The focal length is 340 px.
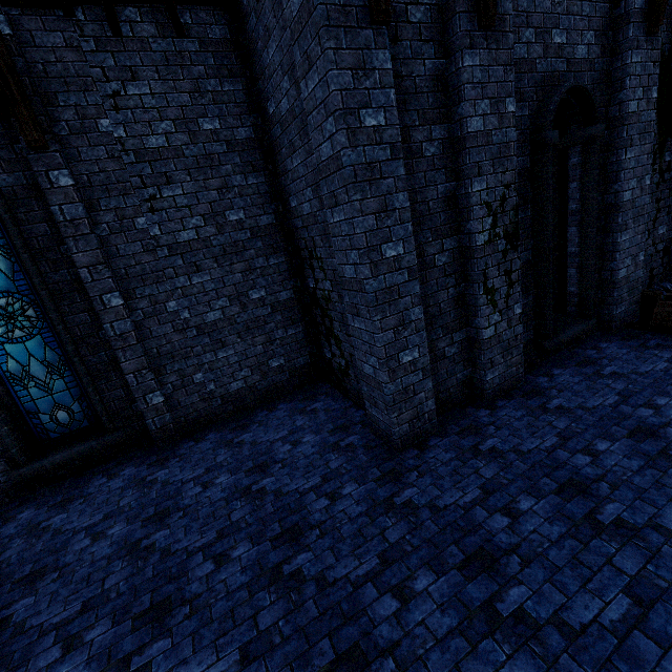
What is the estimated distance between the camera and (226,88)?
19.6ft

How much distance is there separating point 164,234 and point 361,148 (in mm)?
3989

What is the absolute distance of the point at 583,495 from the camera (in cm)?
376

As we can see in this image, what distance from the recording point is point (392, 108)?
3.91 metres

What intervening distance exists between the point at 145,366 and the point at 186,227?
105 inches

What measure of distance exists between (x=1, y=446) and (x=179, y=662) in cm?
515

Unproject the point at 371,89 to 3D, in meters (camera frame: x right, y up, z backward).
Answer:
(0.39, 2.75, -3.76)

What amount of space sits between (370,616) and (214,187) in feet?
21.8

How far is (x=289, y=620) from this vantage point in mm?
3168

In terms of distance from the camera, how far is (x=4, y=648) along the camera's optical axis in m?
3.47

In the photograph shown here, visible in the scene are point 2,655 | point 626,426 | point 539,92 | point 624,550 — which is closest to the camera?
point 624,550

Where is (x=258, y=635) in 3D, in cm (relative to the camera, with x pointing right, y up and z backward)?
(-71, -276, -309)

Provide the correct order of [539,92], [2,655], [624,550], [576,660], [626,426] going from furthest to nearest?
1. [539,92]
2. [626,426]
3. [2,655]
4. [624,550]
5. [576,660]

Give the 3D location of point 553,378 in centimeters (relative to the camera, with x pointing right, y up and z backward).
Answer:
(392, -76, -604)

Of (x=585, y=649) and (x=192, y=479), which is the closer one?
(x=585, y=649)

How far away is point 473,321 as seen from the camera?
5441mm

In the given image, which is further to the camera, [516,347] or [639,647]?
[516,347]

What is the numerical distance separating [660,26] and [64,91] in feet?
32.5

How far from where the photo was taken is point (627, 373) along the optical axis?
5.73m

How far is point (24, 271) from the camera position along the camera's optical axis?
18.3 feet

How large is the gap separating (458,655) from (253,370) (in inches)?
220

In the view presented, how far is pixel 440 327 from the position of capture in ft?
17.4

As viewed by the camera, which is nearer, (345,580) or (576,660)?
(576,660)
